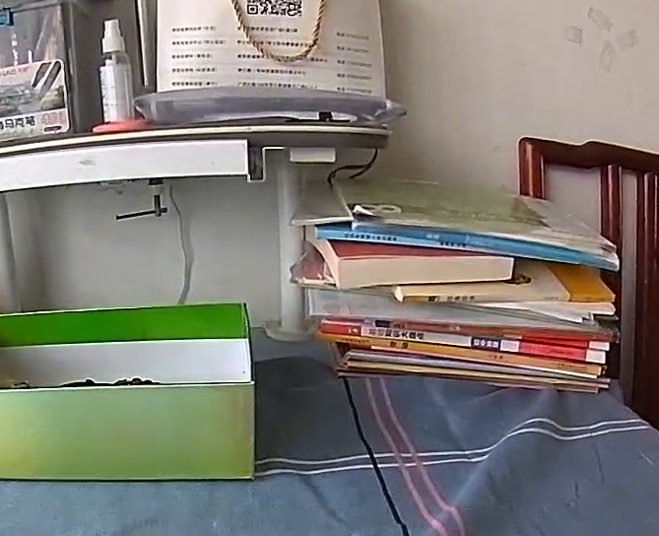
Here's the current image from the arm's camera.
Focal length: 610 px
Which is the more distant of the spot at pixel (501,397) and the spot at pixel (435,10)? Use a full sentence.
Seen from the camera, of the spot at pixel (501,397) and the spot at pixel (435,10) the further one is the spot at pixel (435,10).
How distant is the spot at pixel (489,230) from the spot at pixel (353,86)? Use a full sentence.
The 3D distance between the spot at pixel (353,86) and the spot at pixel (489,230) comes to 8.6 inches.
The spot at pixel (9,104) vs the spot at pixel (353,86), which is nearer the lens? Use a full sentence.
Measured from the camera, the closer of the spot at pixel (9,104) and the spot at pixel (353,86) is the spot at pixel (9,104).
